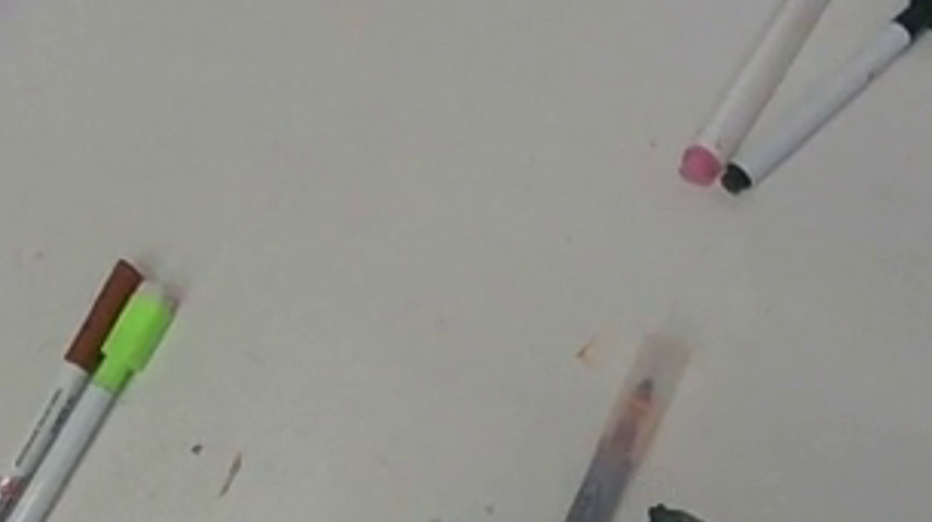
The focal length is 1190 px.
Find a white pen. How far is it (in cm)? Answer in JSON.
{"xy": [796, 13], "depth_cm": 37.4}
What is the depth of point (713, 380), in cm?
34.8
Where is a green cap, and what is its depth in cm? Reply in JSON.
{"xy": [139, 334], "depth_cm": 40.9}
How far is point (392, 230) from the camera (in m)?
0.404
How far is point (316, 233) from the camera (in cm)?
41.3
